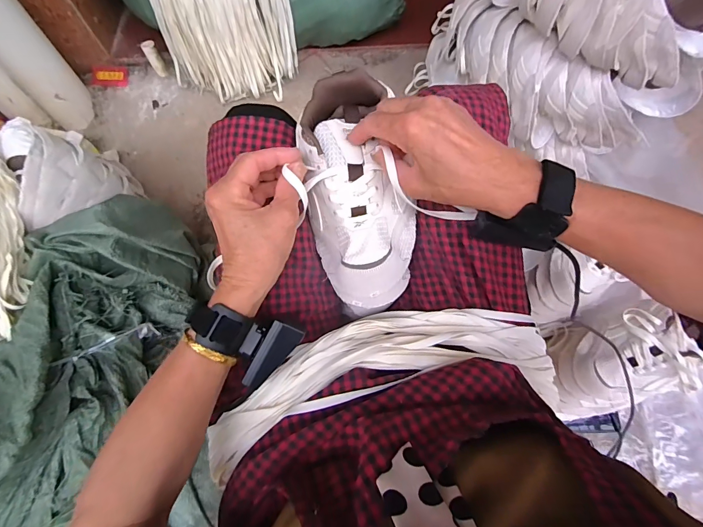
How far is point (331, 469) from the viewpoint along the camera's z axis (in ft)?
0.886

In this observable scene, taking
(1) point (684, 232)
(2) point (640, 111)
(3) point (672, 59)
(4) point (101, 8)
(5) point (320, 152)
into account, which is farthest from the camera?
(4) point (101, 8)

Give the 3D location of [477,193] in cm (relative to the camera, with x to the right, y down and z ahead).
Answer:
(9.9, -5.5, 29.2)

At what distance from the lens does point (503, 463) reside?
0.246 m

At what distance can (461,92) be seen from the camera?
15.44 inches

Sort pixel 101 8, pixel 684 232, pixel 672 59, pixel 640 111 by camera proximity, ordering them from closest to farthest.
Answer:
pixel 684 232 → pixel 672 59 → pixel 640 111 → pixel 101 8

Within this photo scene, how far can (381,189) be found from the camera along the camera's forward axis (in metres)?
0.367

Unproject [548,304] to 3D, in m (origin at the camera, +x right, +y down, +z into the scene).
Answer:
(0.358, 0.074, 0.673)

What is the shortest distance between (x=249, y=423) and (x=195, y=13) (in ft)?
2.530

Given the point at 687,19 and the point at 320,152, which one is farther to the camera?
the point at 687,19

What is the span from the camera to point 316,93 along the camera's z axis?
1.233 feet

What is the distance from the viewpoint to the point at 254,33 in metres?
0.778

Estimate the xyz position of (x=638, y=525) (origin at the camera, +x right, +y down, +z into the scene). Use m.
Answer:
(0.151, 0.138, 0.196)

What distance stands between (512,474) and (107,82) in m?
1.157

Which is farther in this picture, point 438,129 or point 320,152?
point 320,152

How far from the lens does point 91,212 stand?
55.3 centimetres

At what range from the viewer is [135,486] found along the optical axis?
262mm

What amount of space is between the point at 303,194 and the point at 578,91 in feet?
1.926

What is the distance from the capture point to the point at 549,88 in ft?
2.109

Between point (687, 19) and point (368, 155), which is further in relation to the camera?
point (687, 19)

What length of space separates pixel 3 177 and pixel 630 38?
40.76 inches

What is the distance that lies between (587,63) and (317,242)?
1.865 ft
